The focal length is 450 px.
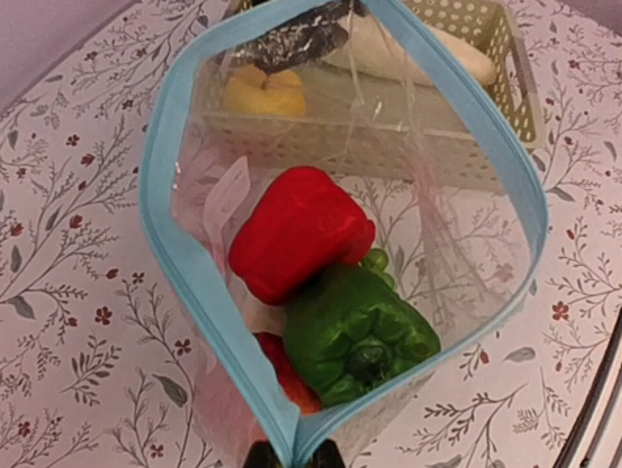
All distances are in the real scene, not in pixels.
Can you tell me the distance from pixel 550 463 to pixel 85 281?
426mm

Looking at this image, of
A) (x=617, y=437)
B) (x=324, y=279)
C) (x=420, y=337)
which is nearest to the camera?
(x=420, y=337)

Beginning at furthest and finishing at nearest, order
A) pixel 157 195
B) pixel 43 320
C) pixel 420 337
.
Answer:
pixel 43 320, pixel 420 337, pixel 157 195

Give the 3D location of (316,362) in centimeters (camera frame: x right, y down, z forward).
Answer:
(0.3, 6.1, 20.7)

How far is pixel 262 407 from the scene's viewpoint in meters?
0.088

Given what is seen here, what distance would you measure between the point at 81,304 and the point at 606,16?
82.7cm

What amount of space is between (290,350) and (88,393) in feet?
0.707

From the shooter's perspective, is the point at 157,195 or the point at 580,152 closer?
the point at 157,195

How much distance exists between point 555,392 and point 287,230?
0.259 metres

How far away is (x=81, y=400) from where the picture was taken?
0.319 metres

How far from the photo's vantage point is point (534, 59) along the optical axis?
488 mm

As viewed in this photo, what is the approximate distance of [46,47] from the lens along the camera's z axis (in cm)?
49.9

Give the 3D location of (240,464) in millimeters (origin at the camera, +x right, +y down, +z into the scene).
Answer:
(-51, 170, 296)

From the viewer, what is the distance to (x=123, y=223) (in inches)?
15.44

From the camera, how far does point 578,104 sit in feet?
1.489

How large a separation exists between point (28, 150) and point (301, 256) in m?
0.381

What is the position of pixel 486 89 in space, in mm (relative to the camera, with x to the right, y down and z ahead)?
(186, -151, 431)

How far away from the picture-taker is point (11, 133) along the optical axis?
451mm

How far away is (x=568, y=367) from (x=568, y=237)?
12.4 cm

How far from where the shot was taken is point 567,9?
1.785 feet

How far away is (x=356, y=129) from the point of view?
386 millimetres

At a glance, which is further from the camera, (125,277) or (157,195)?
(125,277)

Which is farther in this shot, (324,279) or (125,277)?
(125,277)
